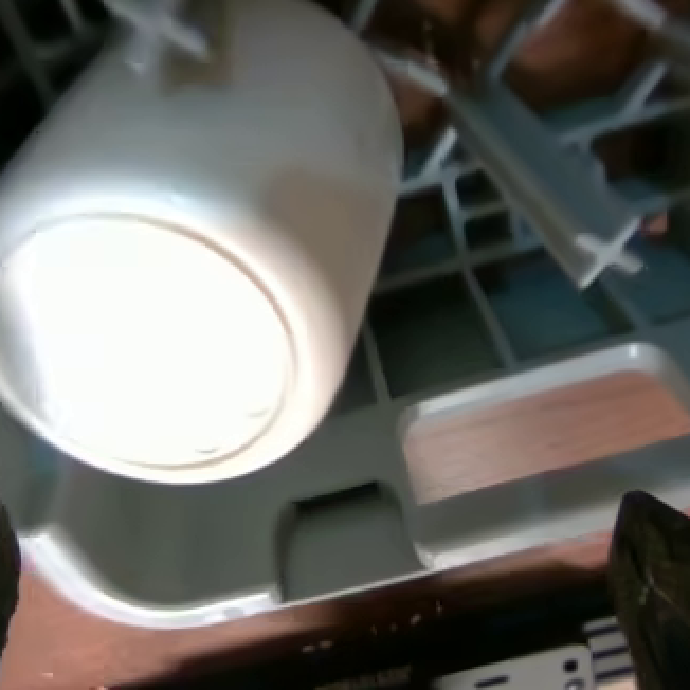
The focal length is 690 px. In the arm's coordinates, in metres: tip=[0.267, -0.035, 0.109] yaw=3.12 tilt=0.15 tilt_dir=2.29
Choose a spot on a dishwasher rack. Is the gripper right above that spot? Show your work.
Dishwasher rack: pixel (540, 437)
Spot straight below the gripper: (289, 473)
Error right in the picture ≈ 0.103 m
Error up in the picture ≈ -0.095 m (as if seen from straight overhead; perspective puts the point's pixel above the landing spot)
Picture right, in the arm's axes = (cos(yaw), sin(yaw)) = (cos(3.12), sin(3.12)) = (-1.000, 0.022)
Picture up, in the arm's axes = (-sin(yaw), cos(yaw)) = (-0.022, -1.000)
Move = error right · picture right + error up · picture up = 0.103 · (-1.000, 0.022) + (-0.095) · (-0.022, -1.000) = (-0.101, 0.097) m
Goal = tip + move = (0.267, -0.035) + (-0.101, 0.097) = (0.166, 0.062) m
Distance to move = √((-0.101)² + 0.097²) = 0.140 m
Lined up (within 0.02 m)? 0.140 ≥ 0.02, so no
